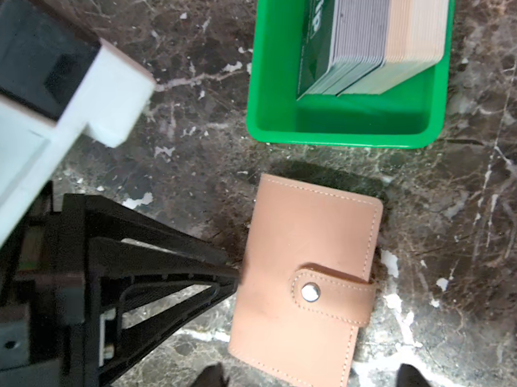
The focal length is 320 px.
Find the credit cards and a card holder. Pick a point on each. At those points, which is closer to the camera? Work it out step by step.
Credit cards: pixel (372, 2), depth ≈ 14.2 cm
Card holder: pixel (288, 250), depth ≈ 18.6 cm
Compare the depths: 14.2 < 18.6
Closer: credit cards
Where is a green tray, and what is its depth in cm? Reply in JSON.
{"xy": [342, 135], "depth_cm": 15.1}
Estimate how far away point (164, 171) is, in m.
0.241
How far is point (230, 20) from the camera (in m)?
0.223
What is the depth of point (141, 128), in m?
0.251
